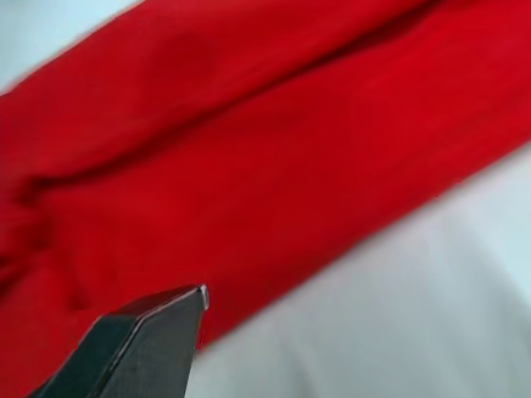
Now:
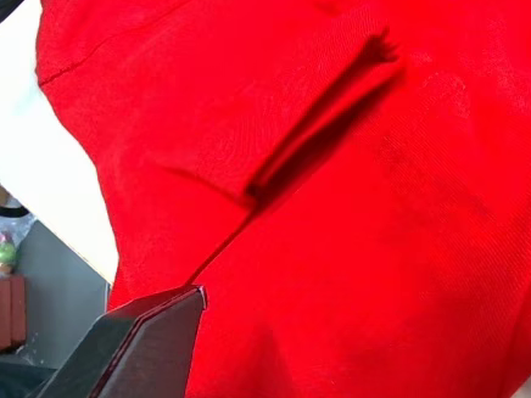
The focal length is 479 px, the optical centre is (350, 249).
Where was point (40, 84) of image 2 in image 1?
out of view
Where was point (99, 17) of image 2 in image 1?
out of view
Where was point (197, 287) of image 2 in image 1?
on the gripper
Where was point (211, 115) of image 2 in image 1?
out of view
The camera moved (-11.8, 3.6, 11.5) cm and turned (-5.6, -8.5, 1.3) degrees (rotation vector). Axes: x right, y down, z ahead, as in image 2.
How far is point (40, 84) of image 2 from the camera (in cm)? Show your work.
Same point in image 1: out of view, so can't triangulate
Estimated depth ≈ 18.0 cm
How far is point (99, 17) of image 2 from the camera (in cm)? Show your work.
Same point in image 1: out of view, so can't triangulate
Estimated depth ≈ 17.1 cm
